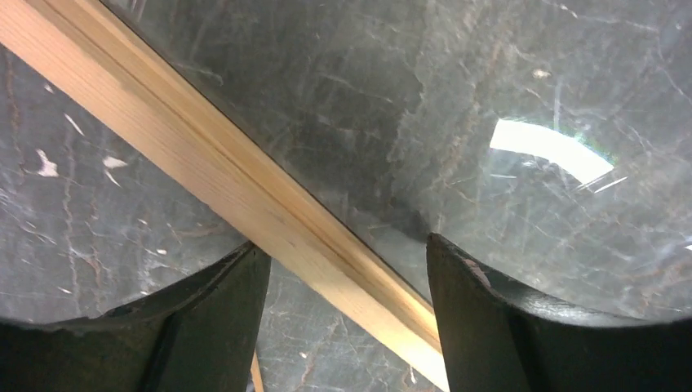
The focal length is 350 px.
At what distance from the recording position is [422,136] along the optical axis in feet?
0.43

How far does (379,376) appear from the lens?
197 millimetres

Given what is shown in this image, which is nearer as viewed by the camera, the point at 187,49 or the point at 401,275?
the point at 187,49

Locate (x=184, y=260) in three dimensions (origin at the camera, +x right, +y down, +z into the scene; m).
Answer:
(-0.073, 0.028, 0.154)

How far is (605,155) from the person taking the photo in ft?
0.45

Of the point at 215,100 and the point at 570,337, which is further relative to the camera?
the point at 215,100

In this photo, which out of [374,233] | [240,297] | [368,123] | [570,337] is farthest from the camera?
[374,233]

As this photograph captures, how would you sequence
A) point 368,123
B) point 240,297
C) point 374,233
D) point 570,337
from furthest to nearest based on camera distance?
point 374,233
point 368,123
point 240,297
point 570,337

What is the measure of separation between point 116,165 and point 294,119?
0.232ft

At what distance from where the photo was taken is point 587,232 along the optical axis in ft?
0.51

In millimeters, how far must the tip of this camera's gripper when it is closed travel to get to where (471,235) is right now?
54

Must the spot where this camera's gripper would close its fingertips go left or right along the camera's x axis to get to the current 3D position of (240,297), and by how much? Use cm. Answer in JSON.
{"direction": "left", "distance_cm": 3.1}

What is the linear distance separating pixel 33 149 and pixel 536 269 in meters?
0.21

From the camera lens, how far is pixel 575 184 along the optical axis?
0.469 ft

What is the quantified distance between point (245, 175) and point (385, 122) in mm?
53

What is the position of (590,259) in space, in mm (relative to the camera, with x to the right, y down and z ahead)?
(110, 29, 162)

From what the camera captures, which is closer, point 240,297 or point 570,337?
point 570,337

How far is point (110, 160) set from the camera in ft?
0.43

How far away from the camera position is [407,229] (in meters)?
0.15

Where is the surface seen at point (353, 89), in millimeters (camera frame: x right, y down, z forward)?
(1, -37, 122)

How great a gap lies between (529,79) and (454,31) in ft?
0.11

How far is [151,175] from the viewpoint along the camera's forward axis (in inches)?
5.31

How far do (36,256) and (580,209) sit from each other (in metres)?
0.23

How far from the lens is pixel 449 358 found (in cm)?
11.4

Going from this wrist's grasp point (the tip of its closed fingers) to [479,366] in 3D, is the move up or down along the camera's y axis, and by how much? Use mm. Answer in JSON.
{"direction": "down", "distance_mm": 24}

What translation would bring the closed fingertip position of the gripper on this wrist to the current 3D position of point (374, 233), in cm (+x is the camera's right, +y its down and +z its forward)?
(1.2, -0.3, 0.2)

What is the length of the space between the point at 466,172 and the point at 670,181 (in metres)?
0.09
